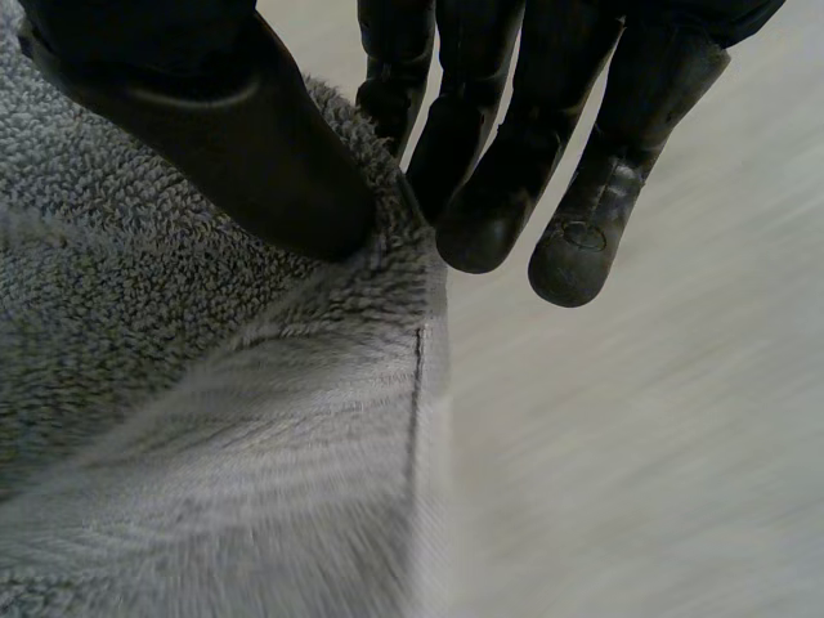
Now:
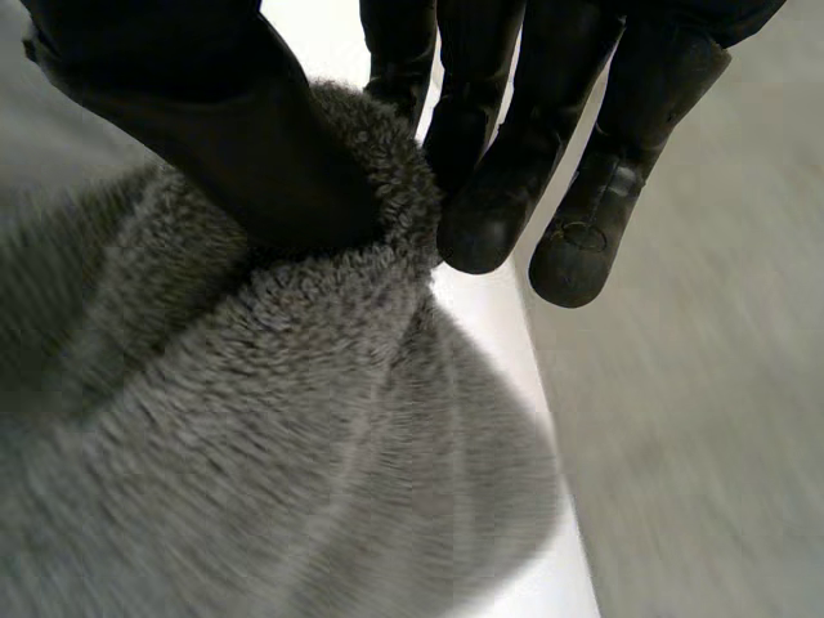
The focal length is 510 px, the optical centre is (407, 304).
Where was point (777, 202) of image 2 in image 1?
out of view
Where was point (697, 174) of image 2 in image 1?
out of view
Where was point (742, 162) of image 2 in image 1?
out of view
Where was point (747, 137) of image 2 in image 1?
out of view
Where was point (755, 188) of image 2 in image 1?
out of view
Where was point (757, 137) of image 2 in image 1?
out of view
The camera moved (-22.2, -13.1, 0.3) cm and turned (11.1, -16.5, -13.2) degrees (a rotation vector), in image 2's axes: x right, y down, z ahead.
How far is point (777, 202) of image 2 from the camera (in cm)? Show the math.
In image 1: out of view, so can't triangulate
Estimated depth ≈ 63.8 cm
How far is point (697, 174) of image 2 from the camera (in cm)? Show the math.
In image 1: out of view, so can't triangulate
Estimated depth ≈ 70.6 cm
